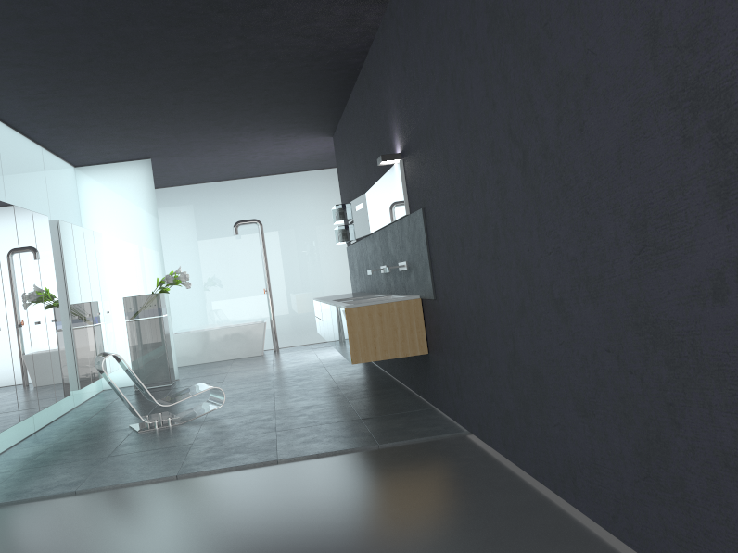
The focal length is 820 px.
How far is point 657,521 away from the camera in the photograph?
333 cm

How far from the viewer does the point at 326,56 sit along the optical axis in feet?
29.6

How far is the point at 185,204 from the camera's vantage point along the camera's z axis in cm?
1765

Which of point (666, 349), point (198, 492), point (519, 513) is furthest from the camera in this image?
point (198, 492)

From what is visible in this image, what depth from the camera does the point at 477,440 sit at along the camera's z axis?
6.31 m

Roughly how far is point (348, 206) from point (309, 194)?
552 centimetres

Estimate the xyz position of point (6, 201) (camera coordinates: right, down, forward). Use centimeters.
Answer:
(-433, -90, 975)

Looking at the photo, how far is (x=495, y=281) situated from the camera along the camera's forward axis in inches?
205

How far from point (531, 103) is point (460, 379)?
3017 millimetres

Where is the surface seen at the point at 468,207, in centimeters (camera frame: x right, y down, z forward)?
(68, -48, 563)

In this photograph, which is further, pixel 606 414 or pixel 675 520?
pixel 606 414

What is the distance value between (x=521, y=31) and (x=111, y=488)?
4.49 meters

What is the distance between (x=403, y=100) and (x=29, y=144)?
20.1ft

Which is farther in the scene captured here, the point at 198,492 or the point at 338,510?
the point at 198,492

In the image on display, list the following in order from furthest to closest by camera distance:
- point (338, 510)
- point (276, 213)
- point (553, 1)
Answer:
1. point (276, 213)
2. point (338, 510)
3. point (553, 1)

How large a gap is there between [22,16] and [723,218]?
592 cm

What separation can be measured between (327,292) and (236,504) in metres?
12.7

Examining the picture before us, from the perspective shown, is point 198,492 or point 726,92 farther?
point 198,492

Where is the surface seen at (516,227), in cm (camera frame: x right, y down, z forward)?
(83, -28, 463)

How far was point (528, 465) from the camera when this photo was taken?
5.04m

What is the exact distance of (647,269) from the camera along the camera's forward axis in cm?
312

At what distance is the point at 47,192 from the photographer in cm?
1171

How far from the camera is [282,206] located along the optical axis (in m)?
17.9
